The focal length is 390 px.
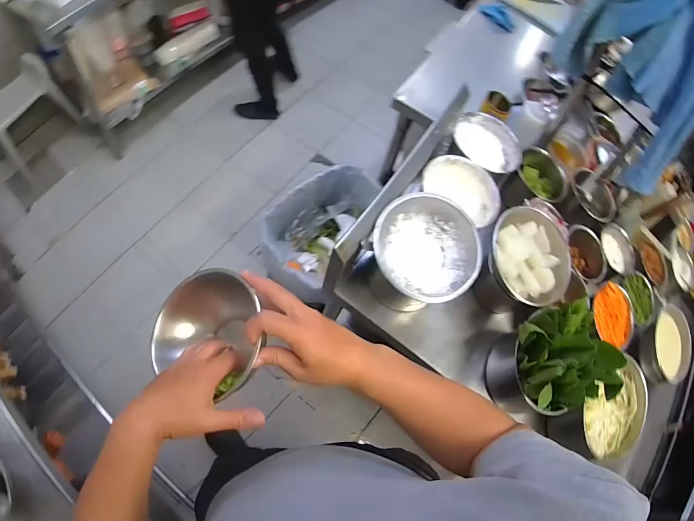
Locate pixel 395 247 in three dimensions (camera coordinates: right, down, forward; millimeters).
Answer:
(79, -20, 643)

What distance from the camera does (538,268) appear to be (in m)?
0.645

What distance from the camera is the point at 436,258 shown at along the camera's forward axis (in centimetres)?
65.2

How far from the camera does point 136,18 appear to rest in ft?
5.118

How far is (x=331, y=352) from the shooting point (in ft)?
1.336

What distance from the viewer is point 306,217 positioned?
1278 mm

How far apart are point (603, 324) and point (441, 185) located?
44.7 centimetres

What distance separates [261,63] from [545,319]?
1.689 metres

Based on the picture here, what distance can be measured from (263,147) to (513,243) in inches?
58.99

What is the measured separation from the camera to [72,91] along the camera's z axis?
4.587ft

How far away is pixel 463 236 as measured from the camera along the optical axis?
0.635m

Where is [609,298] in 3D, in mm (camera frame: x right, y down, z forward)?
(567, 95, 692)

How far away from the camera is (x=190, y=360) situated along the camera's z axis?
0.416 meters

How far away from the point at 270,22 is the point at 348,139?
684 millimetres

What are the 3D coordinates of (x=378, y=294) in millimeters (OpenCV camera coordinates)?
(59, 61, 713)

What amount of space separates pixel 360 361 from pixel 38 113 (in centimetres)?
220.5

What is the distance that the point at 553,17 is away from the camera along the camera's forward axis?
1287 millimetres

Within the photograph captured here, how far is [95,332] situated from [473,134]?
152.7cm
